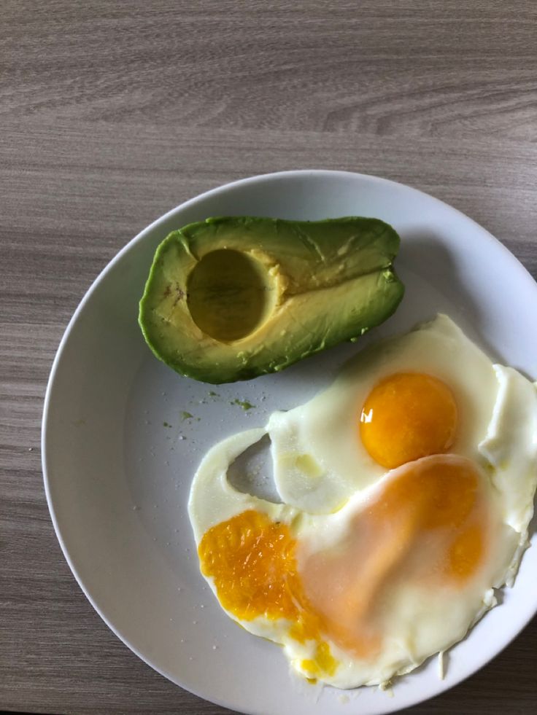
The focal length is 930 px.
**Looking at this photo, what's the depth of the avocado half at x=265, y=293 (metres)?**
The depth is 0.410m.

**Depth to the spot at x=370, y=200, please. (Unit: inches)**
Its depth is about 16.5in.

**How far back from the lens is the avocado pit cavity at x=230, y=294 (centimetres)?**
About 41.7cm.

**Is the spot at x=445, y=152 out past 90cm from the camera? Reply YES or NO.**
NO

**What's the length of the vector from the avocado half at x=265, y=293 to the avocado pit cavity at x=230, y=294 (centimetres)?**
Somewhere around 1.7cm.

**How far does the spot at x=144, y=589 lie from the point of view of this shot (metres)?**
0.436m or so.

